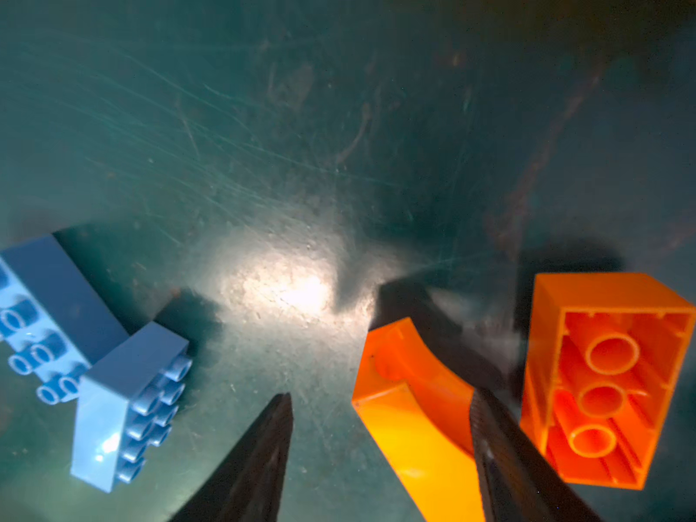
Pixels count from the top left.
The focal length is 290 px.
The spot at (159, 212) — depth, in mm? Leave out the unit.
120

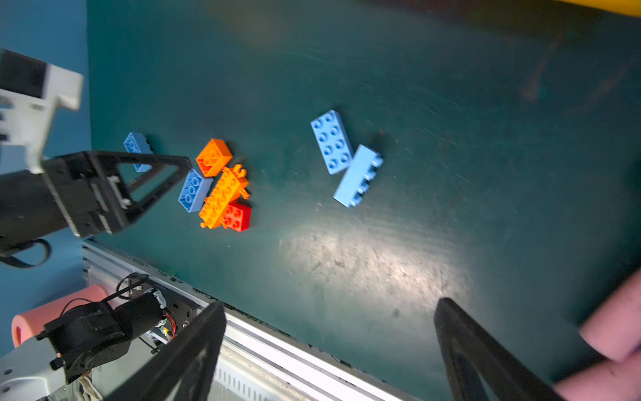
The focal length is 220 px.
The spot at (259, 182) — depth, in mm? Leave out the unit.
334

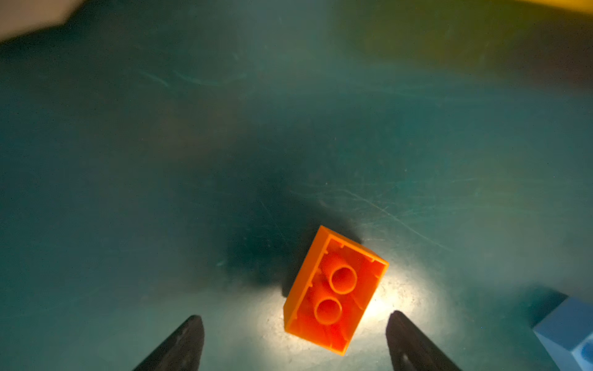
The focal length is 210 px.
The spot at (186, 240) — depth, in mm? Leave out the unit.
113

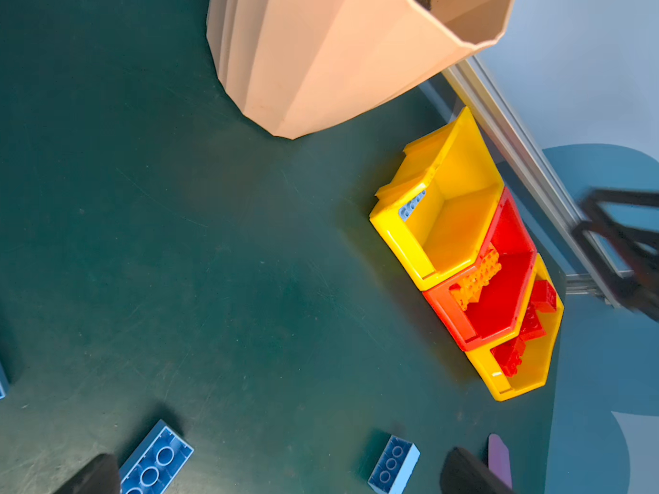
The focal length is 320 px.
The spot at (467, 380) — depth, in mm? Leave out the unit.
532

